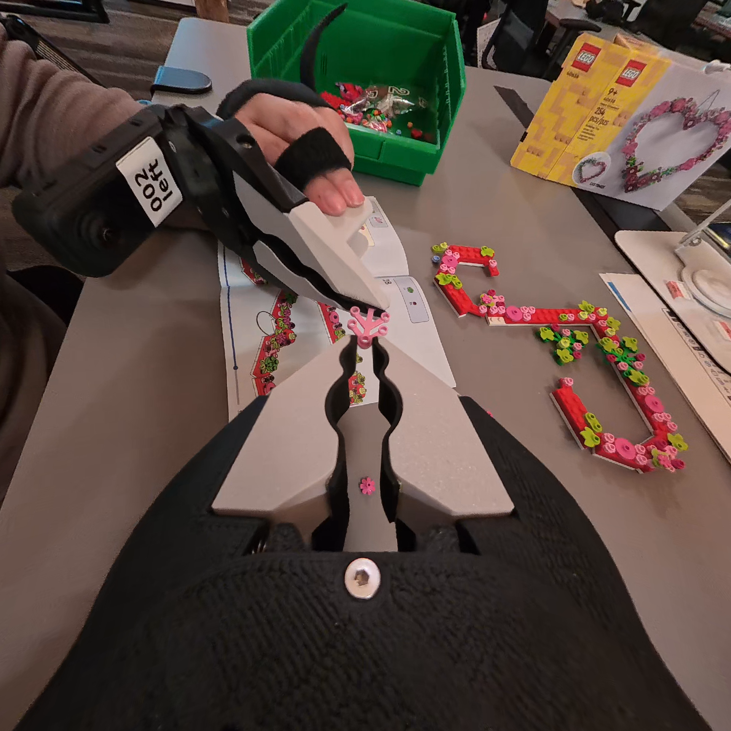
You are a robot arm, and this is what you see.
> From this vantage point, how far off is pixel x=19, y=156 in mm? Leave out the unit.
239
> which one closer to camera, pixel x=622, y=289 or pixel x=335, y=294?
pixel x=335, y=294
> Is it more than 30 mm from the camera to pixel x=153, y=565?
yep
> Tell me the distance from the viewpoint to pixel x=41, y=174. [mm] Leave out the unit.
245
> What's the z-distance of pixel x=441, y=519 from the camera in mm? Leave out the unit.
64
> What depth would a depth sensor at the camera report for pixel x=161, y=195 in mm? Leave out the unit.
189
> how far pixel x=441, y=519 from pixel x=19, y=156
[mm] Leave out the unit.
388
